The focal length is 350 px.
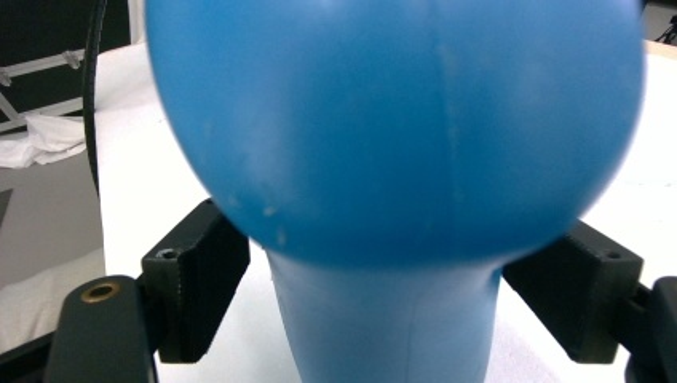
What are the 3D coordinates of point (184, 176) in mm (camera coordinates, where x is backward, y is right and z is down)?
(-271, -120, -12)

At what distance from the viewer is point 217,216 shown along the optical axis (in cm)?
8.3

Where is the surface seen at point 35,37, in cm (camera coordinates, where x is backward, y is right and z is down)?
(-140.2, -122.6, -62.4)

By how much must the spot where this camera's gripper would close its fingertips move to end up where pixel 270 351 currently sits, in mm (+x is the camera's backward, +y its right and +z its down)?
(-50, -40, 69)

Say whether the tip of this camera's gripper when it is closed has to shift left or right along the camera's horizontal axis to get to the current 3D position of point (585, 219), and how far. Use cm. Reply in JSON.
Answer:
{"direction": "right", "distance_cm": 13.5}

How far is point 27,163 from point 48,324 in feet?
5.326

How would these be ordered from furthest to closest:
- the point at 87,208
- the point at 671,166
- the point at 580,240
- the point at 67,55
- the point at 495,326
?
the point at 67,55 > the point at 87,208 > the point at 671,166 > the point at 495,326 > the point at 580,240

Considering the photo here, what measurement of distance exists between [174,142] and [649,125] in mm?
382

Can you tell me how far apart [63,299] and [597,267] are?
1.468ft

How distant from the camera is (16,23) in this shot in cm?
135.4

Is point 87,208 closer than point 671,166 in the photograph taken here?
No

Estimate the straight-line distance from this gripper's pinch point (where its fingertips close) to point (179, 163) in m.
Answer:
0.222

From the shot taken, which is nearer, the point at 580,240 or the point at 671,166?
the point at 580,240

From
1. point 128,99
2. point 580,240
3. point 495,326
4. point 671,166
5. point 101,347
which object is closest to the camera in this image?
point 101,347

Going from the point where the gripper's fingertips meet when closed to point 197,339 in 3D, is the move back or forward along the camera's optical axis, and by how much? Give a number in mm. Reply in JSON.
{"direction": "back", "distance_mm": 41}

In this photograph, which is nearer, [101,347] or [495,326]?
[101,347]

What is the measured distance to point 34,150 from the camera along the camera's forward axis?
4.973 feet

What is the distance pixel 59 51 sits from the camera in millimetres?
1463

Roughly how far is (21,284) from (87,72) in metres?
0.238

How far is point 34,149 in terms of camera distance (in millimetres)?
1515

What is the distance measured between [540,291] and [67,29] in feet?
6.307

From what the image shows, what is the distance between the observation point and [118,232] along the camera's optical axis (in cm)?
23.3

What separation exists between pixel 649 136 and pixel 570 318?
0.854 ft

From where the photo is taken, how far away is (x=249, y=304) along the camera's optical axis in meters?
0.182

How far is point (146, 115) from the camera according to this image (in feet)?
1.159

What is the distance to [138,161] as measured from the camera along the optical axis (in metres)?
0.293

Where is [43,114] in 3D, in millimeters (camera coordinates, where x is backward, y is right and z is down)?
(-1546, -1320, -346)
